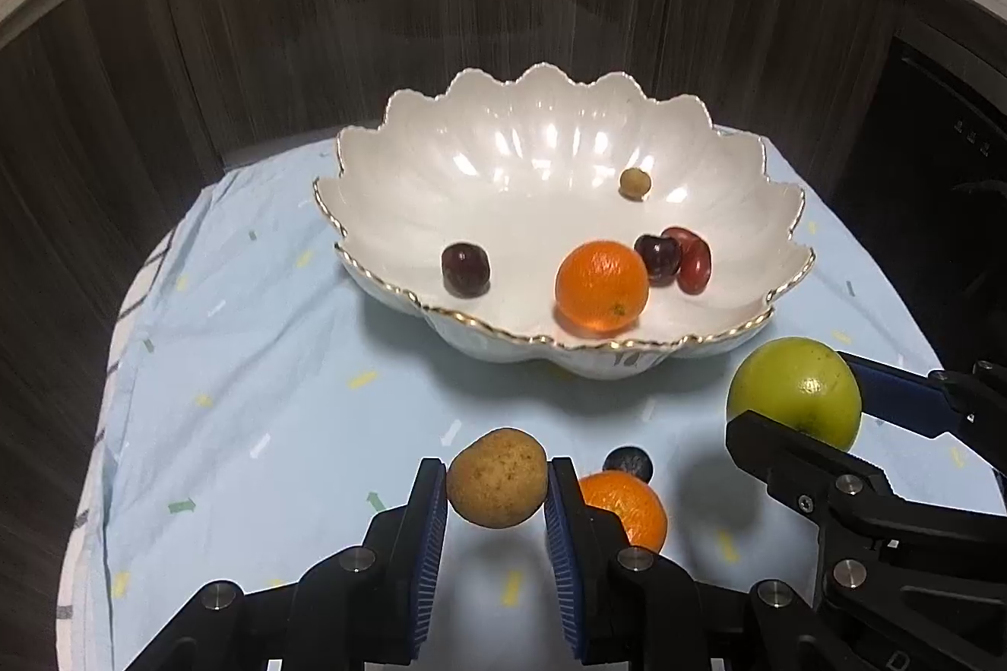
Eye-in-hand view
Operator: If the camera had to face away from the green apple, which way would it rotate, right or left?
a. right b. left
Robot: b. left
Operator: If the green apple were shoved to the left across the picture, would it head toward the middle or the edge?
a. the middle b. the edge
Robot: a. the middle
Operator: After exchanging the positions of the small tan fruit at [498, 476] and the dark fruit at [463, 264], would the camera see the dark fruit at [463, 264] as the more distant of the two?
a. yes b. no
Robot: b. no
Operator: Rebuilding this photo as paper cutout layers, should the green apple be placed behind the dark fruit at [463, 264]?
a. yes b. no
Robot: b. no
